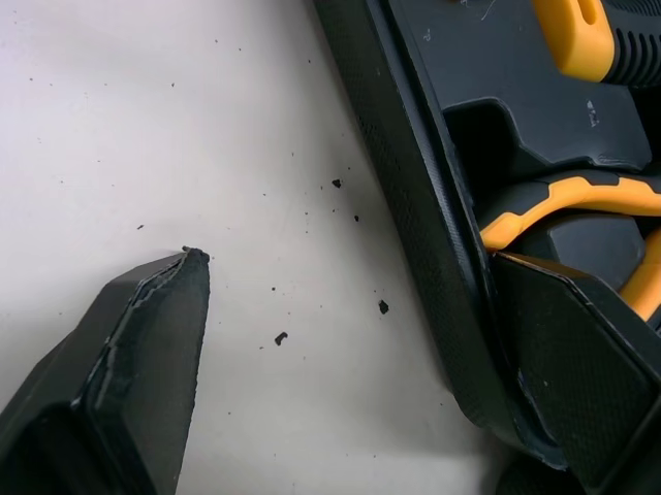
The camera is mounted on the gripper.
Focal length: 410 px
Depth-wise, point (x=264, y=233) or point (x=63, y=344): which comes first?
point (x=63, y=344)
Could you estimate how far point (x=545, y=37) is from the camera (centimeters)? Round it.
12
Could you figure out which of point (x=131, y=308) and point (x=79, y=67) is farther away?
point (x=79, y=67)
how far away is point (x=545, y=37) from point (x=131, y=308)
[centimeters] Round it.
13
Distance of point (x=585, y=226) from the lens (centimeters)? Round it.
11
What's the depth of point (x=571, y=429) in this frame (centimeters)? Round it.
7
How far do you reckon point (x=264, y=233) is from point (x=571, y=429) (centimeters)? Round it.
8
Point (x=79, y=67) is how far from point (x=585, y=226) (centimeters)? Round it.
14
